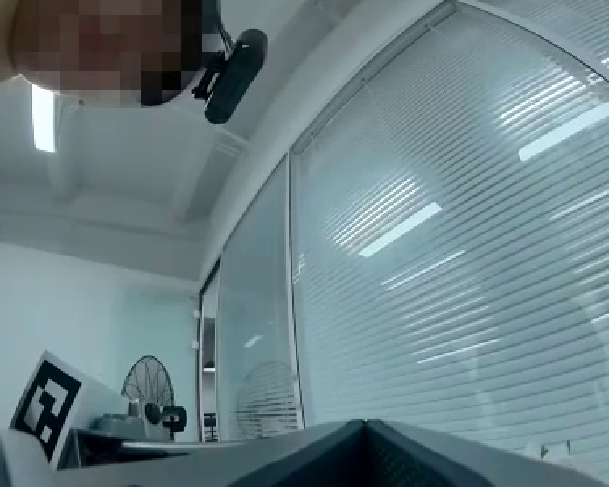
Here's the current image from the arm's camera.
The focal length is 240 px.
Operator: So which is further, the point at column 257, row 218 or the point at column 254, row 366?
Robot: point at column 257, row 218
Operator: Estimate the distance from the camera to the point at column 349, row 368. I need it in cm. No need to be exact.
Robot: 58
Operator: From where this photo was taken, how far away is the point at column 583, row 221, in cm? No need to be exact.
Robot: 25
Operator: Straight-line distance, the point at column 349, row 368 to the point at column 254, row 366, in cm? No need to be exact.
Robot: 59
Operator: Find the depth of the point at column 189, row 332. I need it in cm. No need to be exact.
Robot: 263
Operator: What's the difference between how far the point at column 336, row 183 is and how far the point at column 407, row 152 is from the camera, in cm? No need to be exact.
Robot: 25
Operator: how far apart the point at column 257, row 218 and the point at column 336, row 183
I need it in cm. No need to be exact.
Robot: 71
